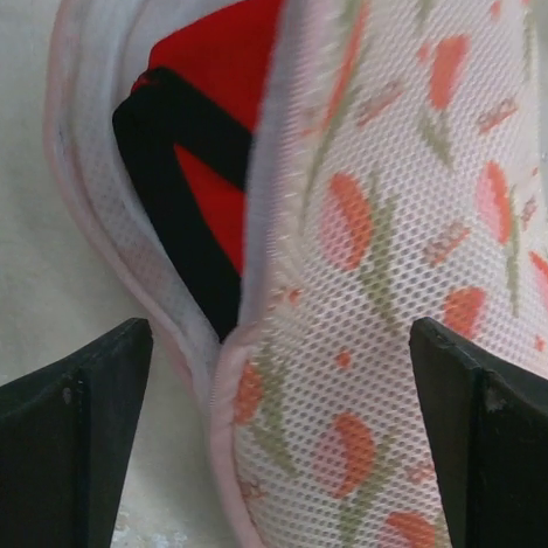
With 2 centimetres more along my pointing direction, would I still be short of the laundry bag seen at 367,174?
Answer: Yes.
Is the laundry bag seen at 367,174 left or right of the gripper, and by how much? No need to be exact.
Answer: Right: 1 inch.
